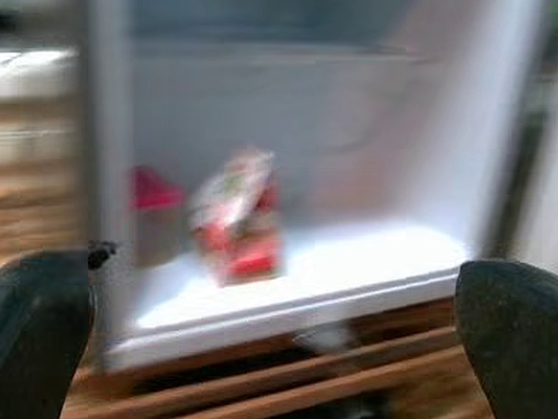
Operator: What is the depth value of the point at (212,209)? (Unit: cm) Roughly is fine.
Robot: 54 centimeters
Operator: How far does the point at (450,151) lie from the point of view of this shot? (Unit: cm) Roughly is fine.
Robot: 61 centimeters
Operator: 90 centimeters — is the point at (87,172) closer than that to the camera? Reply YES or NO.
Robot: YES
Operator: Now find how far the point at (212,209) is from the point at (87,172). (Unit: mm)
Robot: 168 millimeters
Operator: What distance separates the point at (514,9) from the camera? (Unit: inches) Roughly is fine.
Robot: 21 inches
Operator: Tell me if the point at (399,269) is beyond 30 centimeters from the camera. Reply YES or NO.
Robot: YES
